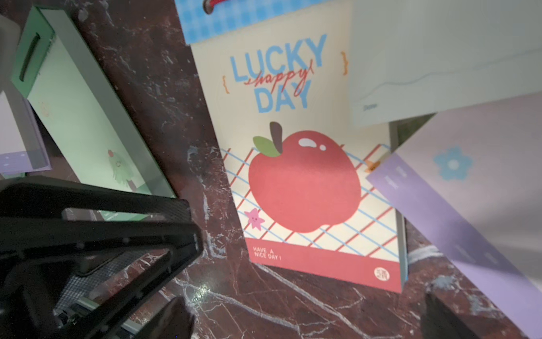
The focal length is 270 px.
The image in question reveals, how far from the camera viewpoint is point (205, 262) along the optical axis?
235mm

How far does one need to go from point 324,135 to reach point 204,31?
7.2cm

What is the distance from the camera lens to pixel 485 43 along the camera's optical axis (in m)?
0.075

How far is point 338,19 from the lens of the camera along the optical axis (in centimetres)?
9.6

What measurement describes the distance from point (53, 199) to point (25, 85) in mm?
147

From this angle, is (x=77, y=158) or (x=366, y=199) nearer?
(x=366, y=199)

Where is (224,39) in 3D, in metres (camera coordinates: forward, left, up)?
(0.127, 0.021, 0.057)

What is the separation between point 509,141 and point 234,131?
120 millimetres

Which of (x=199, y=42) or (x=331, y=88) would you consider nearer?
(x=331, y=88)

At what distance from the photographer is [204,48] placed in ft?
0.442

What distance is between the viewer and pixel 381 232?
0.122 m

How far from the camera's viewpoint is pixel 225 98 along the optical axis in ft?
0.461

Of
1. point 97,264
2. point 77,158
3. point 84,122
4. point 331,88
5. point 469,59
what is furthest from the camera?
point 77,158

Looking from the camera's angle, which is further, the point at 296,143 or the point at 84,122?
the point at 84,122

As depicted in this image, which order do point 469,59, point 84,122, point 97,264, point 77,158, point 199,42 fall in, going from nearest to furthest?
1. point 469,59
2. point 199,42
3. point 97,264
4. point 84,122
5. point 77,158

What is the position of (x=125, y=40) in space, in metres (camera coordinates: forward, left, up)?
(0.185, 0.094, 0.079)

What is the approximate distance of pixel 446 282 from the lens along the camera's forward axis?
5.11 inches

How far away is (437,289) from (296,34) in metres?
0.137

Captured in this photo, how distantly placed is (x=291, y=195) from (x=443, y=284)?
3.51 inches

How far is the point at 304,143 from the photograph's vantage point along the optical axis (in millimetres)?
126

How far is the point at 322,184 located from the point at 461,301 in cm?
9.1

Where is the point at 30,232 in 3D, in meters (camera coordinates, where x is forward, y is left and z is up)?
(0.106, 0.084, -0.020)

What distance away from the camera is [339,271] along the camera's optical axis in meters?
0.145
